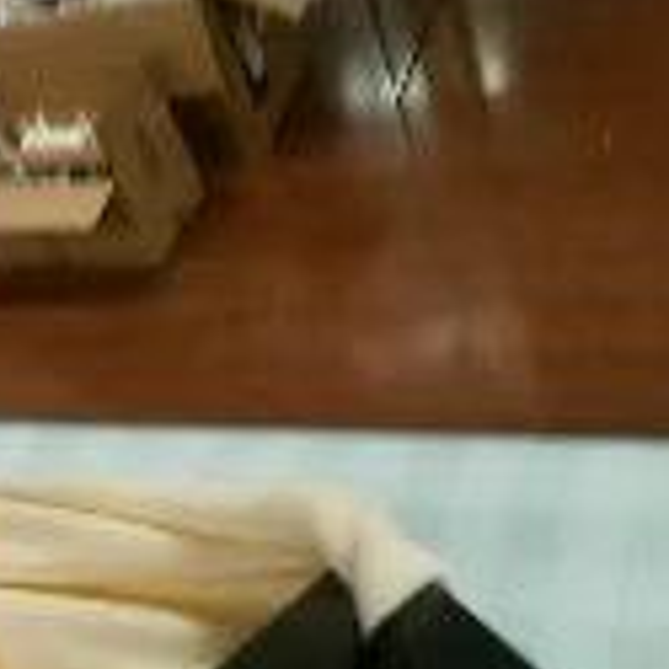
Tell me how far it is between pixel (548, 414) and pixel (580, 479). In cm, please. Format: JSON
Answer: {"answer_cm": 11}
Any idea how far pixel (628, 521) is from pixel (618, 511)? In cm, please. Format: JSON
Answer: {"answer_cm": 1}
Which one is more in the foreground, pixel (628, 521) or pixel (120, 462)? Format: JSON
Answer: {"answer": "pixel (628, 521)"}
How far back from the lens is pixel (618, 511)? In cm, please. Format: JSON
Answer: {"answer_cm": 74}
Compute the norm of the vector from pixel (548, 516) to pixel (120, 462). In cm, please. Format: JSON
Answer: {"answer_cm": 35}
